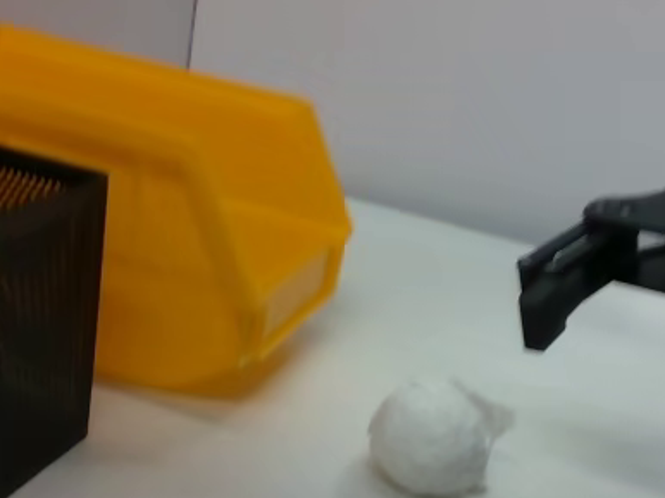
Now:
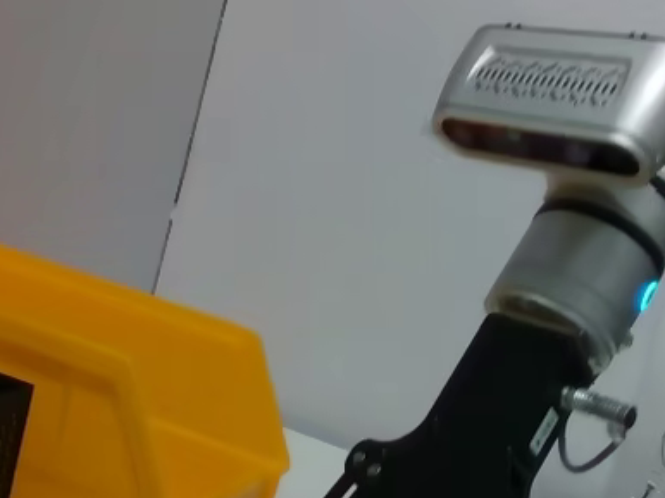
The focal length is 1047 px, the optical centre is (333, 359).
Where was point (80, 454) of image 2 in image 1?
[156, 235]
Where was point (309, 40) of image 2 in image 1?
out of view
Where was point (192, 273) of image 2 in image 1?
[228, 43]
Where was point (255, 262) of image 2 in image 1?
[292, 25]
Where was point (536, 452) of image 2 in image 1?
moved
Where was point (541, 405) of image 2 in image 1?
moved
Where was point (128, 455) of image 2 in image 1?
[203, 233]
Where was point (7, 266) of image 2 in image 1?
[51, 54]
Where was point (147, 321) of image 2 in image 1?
[197, 98]
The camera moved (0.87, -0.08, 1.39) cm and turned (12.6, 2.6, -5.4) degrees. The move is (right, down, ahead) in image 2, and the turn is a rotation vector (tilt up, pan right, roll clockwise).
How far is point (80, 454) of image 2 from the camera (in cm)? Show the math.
Match in image 1: (156, 235)
Lens distortion: small
With the camera's turn undone = (156, 235) rotated by (-12.6, -2.6, 5.4) degrees = (109, 447)
Shift in x = 109 − 80 = 29 px
Pixels from centre = 109 − 333 = -224 px
Depth = (focal length × move right − pixels from centre × move ahead) ÷ shift = (1047 × 0.87 − (-224) × 1.39) ÷ 29 = (910.89 − (-311.36)) ÷ 29 = 1222.25 ÷ 29 = 42.1 cm
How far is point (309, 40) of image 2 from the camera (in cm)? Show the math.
Match in image 1: out of view, so can't triangulate
Estimated depth ≈ 83.7 cm
